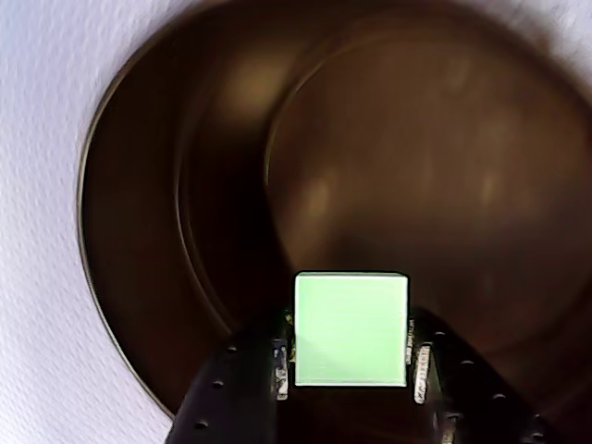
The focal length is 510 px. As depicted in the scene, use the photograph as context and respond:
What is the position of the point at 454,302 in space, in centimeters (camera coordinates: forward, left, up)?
(19.9, -4.9, -3.4)

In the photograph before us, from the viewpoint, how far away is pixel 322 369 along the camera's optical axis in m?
0.134

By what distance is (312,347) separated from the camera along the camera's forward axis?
0.441 feet

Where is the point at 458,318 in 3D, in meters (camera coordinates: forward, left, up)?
(0.199, -0.051, -0.041)

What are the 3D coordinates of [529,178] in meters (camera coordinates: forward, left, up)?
(0.184, -0.076, 0.015)

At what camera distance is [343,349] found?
0.134m

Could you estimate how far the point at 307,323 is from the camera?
0.135 meters

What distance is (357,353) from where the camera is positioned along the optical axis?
5.27 inches

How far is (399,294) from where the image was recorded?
0.439ft

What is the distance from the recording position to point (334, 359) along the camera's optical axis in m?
0.134

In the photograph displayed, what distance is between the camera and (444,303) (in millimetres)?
200

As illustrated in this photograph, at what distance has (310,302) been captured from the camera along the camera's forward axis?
0.443 ft
